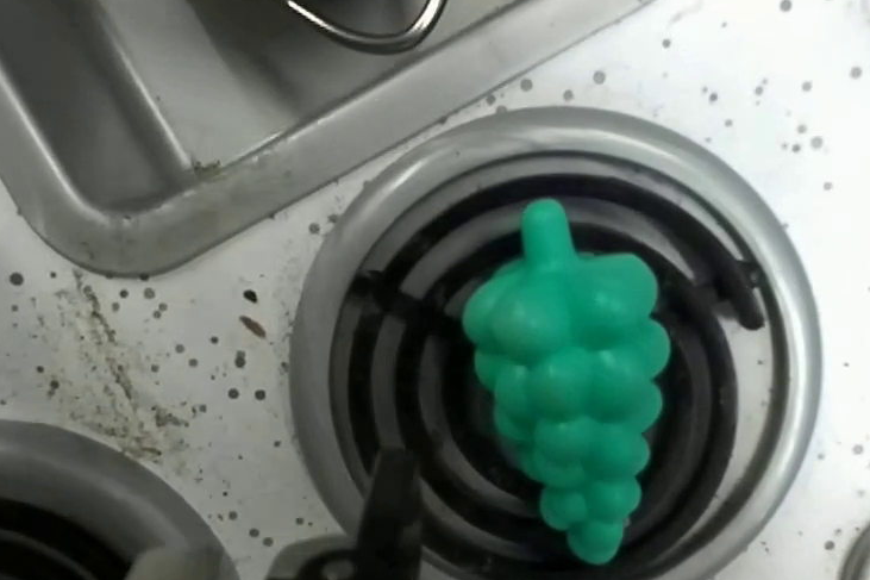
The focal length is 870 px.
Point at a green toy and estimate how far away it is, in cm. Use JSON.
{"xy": [574, 349], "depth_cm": 18.4}
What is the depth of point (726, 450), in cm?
22.3
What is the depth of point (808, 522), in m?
0.25
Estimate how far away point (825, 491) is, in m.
0.24
